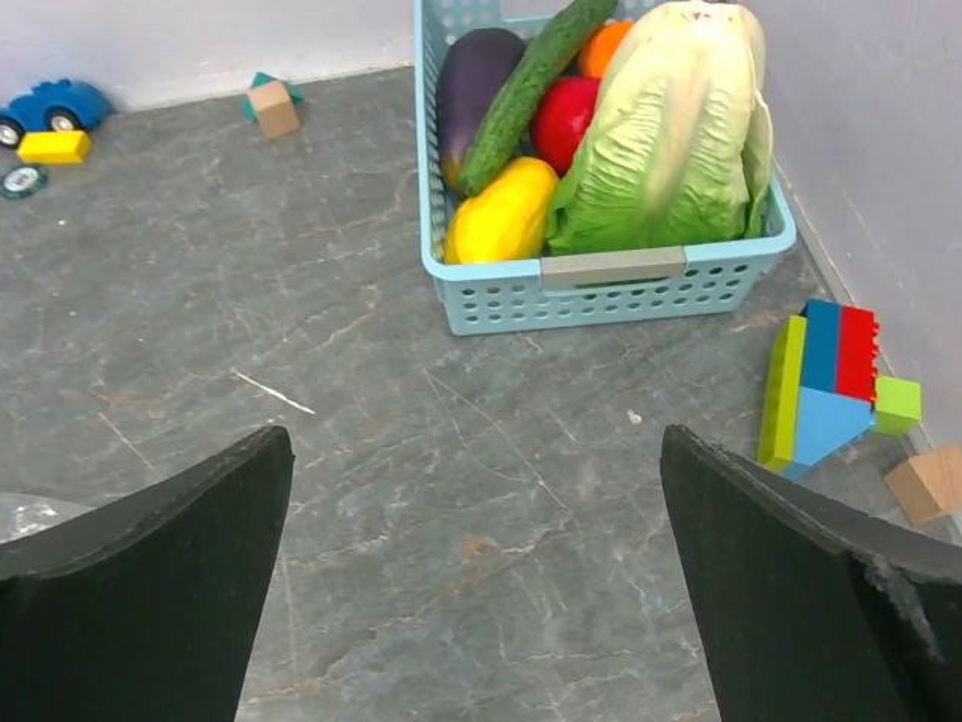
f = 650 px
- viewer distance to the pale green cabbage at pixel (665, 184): 13.9 in.
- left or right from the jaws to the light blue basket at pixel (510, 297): Right.
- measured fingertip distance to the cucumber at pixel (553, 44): 15.3 in.
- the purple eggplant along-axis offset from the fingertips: 15.2 in.
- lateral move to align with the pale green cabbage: Right by 4.0 in.
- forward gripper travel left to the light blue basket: 7.7 in.
